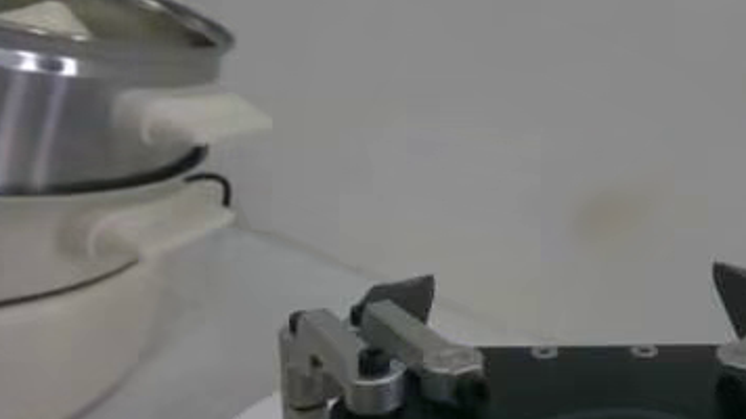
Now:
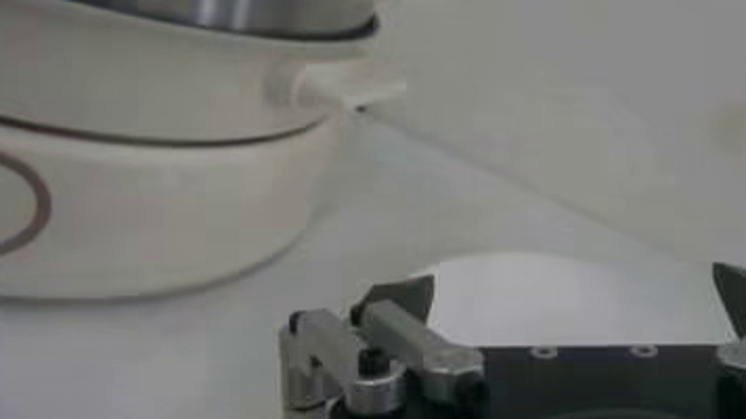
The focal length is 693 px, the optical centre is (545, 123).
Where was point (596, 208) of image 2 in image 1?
[468, 303]
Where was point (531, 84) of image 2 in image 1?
[396, 184]
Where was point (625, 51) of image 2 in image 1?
[486, 147]
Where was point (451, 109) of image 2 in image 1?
[318, 213]
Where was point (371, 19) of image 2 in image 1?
[195, 152]
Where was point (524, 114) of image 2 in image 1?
[392, 213]
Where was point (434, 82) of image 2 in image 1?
[300, 187]
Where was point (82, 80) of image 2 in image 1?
out of view
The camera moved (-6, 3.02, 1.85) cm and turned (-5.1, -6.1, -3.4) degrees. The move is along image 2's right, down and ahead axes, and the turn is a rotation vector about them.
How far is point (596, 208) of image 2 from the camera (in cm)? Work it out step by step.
Same point in image 1: (468, 303)
Lens distortion: small
Without the rotation = (468, 303) rotated by (5.1, 6.1, 3.4) degrees = (534, 235)
Disparity in x = 534 - 596 = -62 px
Pixels from centre = 534 - 545 = -11 px
Depth = (focal length × move right - pixels from centre × move ahead) / disparity = (693 × (-6) - (-11) × 1.85) / (-62) = (-4158 - (-20.35)) / (-62) = -4137.65 / (-62) = 66.7 cm
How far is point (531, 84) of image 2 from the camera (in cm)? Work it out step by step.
Same point in image 1: (396, 184)
Lens distortion: small
Without the rotation = (396, 184) rotated by (5.1, 6.1, 3.4) degrees = (471, 115)
Disparity in x = 471 - 531 = -60 px
Pixels from centre = 471 - 545 = -74 px
Depth = (focal length × move right - pixels from centre × move ahead) / disparity = (693 × (-6) - (-74) × 1.85) / (-60) = (-4158 - (-136.9)) / (-60) = -4021.1 / (-60) = 67.0 cm
